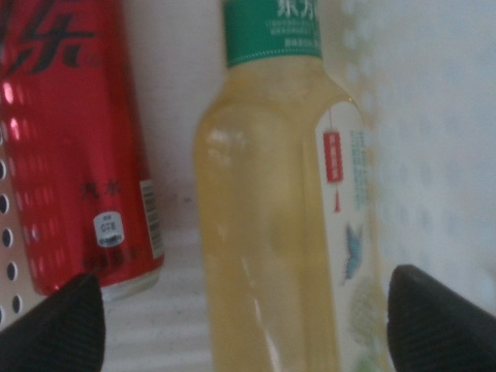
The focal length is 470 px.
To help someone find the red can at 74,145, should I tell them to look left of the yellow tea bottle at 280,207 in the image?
Yes

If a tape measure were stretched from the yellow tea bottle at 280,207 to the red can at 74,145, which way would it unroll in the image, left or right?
Left

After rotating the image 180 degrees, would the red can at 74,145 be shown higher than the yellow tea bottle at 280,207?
No

